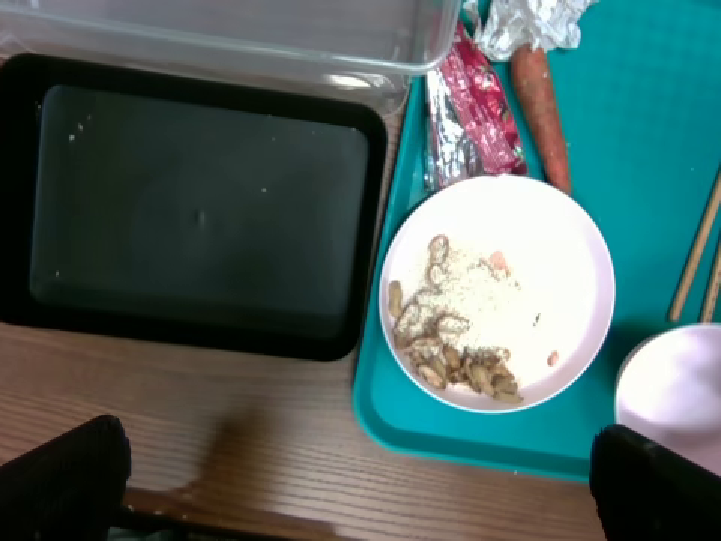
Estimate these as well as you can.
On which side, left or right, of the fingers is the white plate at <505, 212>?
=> right
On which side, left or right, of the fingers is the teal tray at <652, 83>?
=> right
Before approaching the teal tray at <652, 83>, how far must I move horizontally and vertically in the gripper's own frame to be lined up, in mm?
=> right 234, up 37
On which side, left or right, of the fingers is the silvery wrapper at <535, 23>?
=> right
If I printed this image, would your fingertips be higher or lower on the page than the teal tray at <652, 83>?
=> lower
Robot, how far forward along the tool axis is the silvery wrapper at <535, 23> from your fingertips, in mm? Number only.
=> 322
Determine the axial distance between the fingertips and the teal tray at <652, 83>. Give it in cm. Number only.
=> 34.6
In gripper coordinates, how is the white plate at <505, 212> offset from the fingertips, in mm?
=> right 112, down 54, forward 293
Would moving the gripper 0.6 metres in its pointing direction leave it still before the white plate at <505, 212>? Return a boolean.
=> false
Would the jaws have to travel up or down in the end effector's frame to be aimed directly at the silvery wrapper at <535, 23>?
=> up
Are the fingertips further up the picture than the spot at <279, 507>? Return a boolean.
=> true
